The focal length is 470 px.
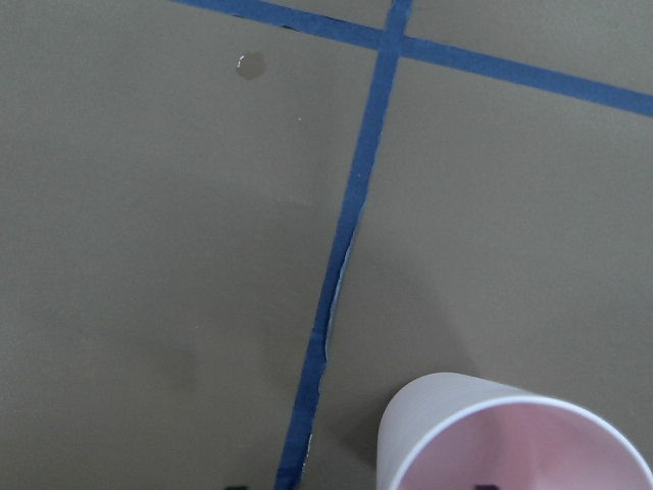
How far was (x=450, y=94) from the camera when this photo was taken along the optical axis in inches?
8.45

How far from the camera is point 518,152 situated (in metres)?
0.21

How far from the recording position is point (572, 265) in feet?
0.69

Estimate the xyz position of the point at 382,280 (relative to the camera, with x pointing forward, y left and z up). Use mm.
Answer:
(209, -24, -14)

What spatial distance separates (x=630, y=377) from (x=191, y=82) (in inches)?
9.21

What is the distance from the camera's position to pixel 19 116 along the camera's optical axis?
8.31 inches

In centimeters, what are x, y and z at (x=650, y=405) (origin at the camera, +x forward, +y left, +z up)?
(20.7, -14.2, -6.9)

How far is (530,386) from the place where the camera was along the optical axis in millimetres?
207

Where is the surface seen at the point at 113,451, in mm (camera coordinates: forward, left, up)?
(202, 91, -87)

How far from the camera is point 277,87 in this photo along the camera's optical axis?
214 mm

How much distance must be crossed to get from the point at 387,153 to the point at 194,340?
118 millimetres

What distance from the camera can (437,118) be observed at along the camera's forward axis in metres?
0.21

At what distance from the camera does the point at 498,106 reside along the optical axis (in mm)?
214

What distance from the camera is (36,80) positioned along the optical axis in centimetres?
21.2

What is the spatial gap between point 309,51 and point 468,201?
99 mm

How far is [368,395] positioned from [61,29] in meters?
0.21

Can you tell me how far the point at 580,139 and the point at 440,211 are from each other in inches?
2.84

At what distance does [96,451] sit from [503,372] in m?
0.18
